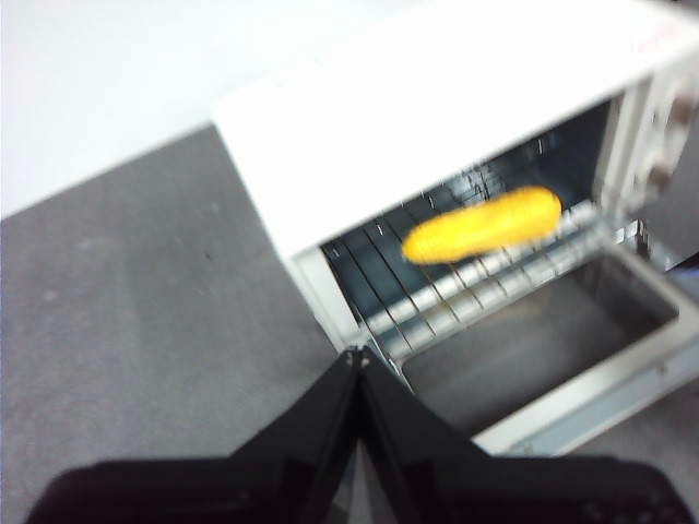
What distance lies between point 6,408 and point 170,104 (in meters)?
0.45

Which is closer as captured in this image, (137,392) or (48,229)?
(137,392)

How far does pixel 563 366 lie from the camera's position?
0.44 m

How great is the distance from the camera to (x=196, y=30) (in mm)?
676

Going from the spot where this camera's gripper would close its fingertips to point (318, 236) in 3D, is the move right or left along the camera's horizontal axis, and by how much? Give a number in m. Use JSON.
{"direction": "left", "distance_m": 0.027}

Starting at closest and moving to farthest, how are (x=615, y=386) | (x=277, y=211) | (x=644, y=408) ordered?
(x=277, y=211) < (x=615, y=386) < (x=644, y=408)

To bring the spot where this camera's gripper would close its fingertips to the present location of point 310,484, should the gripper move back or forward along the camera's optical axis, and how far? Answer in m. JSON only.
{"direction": "back", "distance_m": 0.054}

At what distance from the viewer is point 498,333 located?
0.47m

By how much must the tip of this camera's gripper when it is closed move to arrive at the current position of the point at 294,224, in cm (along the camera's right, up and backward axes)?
(-4.4, 5.6, -21.1)

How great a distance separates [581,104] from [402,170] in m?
0.13

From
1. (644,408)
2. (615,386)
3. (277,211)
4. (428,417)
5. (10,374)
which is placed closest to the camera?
(428,417)

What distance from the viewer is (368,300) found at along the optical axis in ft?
1.47

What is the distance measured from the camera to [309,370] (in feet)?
1.62

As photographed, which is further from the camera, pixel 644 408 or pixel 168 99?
pixel 168 99

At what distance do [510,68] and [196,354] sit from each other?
0.41 meters

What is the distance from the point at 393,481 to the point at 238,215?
59.8cm

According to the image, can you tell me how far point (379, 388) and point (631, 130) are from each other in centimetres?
38.3

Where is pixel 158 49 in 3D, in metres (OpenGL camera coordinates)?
(-0.269, 0.289, -0.675)

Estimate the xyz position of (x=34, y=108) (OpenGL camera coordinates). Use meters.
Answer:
(-0.430, 0.205, -0.661)

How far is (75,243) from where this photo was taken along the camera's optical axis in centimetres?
68.9

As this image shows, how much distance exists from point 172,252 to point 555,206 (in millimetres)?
458

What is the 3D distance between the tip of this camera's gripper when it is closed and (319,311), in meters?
0.28

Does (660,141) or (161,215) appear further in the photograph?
(161,215)

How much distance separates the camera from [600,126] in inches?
15.81

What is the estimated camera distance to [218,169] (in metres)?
0.71

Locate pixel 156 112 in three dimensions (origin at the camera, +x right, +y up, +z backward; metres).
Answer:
(-0.297, 0.222, -0.737)

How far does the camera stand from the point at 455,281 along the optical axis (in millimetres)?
457
